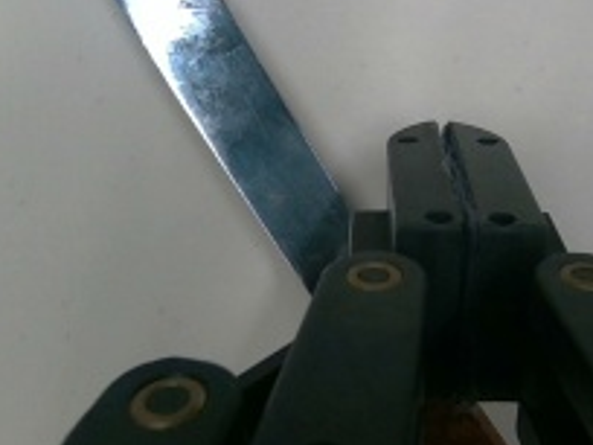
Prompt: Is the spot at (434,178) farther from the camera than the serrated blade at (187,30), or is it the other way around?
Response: serrated blade at (187,30)

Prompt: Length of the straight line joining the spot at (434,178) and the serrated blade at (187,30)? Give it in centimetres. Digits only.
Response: 5

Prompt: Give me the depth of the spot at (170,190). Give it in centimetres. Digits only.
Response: 11

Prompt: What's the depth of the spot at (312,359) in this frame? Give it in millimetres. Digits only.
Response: 61

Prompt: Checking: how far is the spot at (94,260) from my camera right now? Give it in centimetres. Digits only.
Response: 12

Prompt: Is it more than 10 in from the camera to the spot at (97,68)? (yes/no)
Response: no

